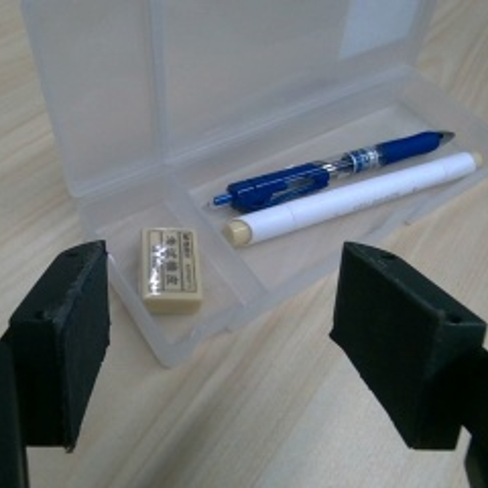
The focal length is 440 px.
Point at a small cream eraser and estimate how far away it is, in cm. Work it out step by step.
Position in the image: (171, 279)
Endpoints: (171, 228), (171, 312)
Apparent span = 312 - 228 = 84 px
Real span: about 3.4 cm
Distance = focal length * real span / apparent span = 440 * 3.4 / 84 = 17.8 cm
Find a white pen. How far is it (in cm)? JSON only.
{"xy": [265, 224], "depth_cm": 18.8}
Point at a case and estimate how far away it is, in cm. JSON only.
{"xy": [208, 92], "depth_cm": 18.2}
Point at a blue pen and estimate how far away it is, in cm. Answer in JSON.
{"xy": [273, 188], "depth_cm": 20.1}
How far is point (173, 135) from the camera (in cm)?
18.6
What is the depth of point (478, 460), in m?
0.066
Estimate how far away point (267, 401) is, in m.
0.158
